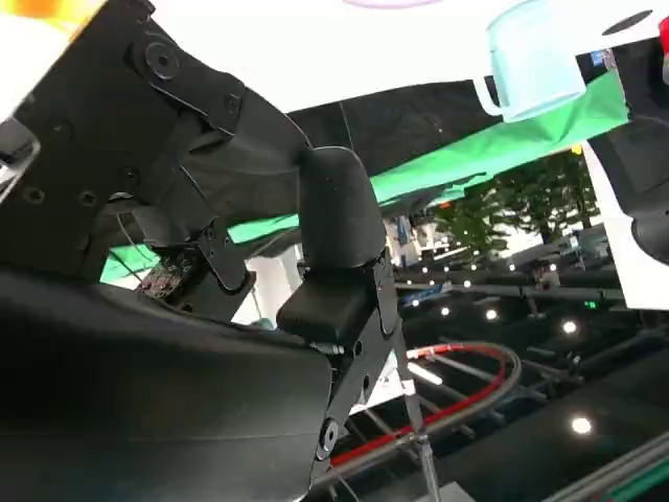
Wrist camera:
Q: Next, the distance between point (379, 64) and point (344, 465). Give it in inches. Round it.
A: Roughly 124 in.
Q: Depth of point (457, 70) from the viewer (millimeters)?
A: Its depth is about 506 mm.
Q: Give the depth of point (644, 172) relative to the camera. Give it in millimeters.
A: Roughly 1291 mm from the viewpoint.
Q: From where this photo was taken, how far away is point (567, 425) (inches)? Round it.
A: Somewhere near 117 in.
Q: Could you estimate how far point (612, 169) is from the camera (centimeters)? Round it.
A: Roughly 133 cm from the viewpoint.
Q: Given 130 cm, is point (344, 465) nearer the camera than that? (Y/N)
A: N
